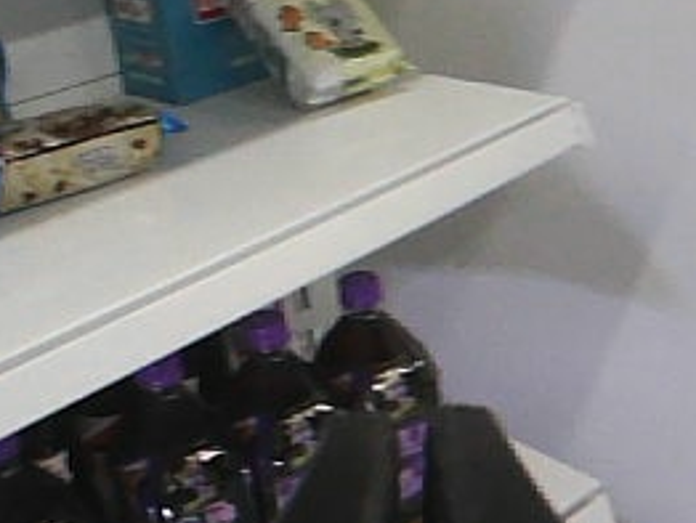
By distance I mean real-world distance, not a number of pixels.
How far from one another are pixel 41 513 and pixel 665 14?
0.606 m

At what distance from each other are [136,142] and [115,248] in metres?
0.127

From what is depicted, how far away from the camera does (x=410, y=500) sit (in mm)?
908

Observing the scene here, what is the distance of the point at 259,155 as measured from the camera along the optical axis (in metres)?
0.876

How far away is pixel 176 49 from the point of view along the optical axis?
1.009m

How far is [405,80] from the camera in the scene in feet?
3.232

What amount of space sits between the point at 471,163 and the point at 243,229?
0.167 meters

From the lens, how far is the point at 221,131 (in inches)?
37.27

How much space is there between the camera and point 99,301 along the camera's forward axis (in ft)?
2.322

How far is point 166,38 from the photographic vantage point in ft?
3.293

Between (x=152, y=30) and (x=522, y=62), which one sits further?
(x=522, y=62)

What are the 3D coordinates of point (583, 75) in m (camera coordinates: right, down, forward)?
(0.205, -0.162, 1.127)

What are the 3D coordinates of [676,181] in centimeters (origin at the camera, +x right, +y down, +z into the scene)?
(27.7, -6.7, 109.2)

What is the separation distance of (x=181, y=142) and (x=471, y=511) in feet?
2.807

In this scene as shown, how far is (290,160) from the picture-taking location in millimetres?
863

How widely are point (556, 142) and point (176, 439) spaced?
0.324 metres

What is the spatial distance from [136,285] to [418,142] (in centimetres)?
23.3

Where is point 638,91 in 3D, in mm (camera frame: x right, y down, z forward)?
(245, -143, 1086)

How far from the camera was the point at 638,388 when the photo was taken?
1.218 metres
